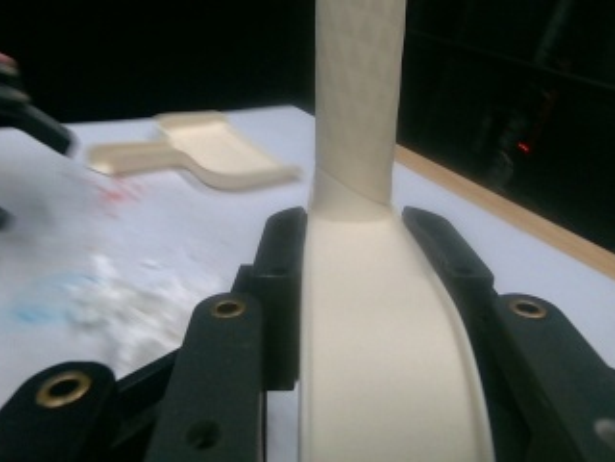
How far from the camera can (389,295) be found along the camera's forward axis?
0.261 ft

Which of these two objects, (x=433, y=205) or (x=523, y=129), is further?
(x=523, y=129)

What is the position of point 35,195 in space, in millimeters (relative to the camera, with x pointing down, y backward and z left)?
(-30, -355, 227)

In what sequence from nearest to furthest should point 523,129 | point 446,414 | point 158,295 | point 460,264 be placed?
point 446,414 < point 460,264 < point 158,295 < point 523,129

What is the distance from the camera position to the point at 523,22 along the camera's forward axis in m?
1.422

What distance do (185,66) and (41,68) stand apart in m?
0.236

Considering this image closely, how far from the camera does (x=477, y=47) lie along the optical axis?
1.325m

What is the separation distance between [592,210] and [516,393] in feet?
5.995

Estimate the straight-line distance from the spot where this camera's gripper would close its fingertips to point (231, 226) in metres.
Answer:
0.254

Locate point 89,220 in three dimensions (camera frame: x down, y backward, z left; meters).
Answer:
(-0.008, -0.333, 0.171)

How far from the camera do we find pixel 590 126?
5.041 ft

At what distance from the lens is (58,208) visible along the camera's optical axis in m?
0.341

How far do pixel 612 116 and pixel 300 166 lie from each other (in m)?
1.544

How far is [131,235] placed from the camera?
0.324m

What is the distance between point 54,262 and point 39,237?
1.43 inches

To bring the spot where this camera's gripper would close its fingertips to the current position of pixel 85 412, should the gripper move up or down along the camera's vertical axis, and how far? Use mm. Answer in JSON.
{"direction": "down", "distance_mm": 17}

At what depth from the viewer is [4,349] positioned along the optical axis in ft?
0.741

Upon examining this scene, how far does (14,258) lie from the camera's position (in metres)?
0.286

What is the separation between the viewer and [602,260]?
0.425 meters

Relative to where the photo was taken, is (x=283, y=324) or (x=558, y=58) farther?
(x=558, y=58)

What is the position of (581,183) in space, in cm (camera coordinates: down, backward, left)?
(-18.3, -158.0, -106.5)

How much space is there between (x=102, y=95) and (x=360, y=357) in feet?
2.589

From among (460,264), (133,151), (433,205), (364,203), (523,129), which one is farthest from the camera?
(523,129)

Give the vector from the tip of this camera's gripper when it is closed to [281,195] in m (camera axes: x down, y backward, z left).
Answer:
(-0.041, -0.297, 0.037)

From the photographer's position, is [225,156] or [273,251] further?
[225,156]

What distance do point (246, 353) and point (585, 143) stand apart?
73.90 inches

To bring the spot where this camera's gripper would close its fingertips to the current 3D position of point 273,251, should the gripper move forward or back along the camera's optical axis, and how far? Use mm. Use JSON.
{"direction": "back", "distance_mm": 25}
